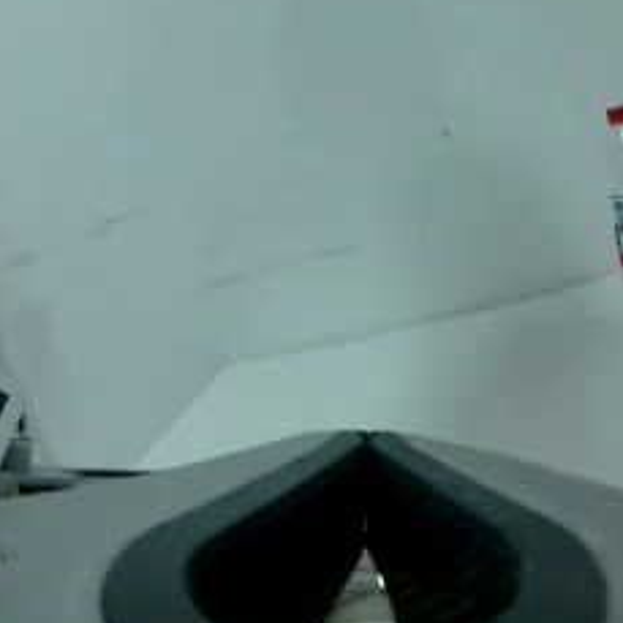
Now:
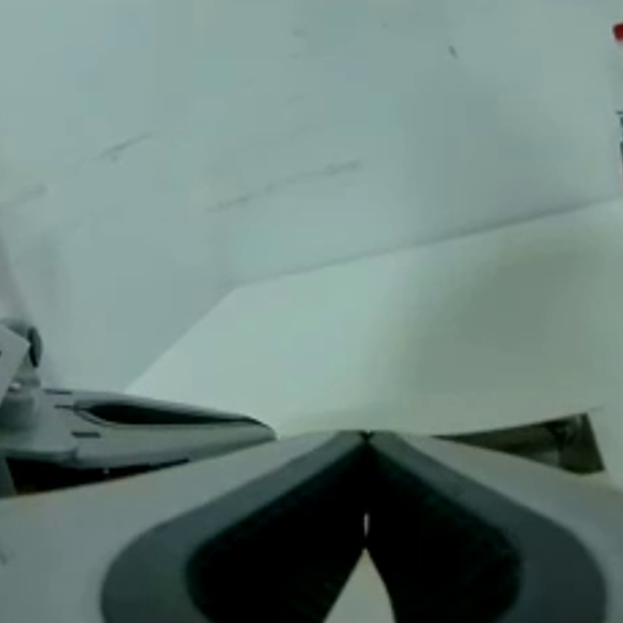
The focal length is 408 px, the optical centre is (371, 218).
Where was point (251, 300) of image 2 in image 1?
[247, 383]
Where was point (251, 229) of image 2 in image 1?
[245, 308]
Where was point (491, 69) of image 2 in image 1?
[484, 151]
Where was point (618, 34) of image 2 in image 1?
[612, 118]
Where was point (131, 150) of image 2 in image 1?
[124, 225]
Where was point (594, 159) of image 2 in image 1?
[588, 238]
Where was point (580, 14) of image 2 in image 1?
[572, 94]
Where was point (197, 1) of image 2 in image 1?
[190, 78]
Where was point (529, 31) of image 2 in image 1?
[521, 112]
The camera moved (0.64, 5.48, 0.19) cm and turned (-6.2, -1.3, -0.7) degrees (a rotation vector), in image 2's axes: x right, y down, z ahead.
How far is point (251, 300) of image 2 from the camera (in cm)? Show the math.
Same point in image 1: (247, 383)
Lens distortion: too large to triangulate
Estimated depth ≈ 58.5 cm
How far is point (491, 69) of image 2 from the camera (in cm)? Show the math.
Same point in image 1: (484, 151)
Lens distortion: too large to triangulate
Estimated depth ≈ 53.4 cm
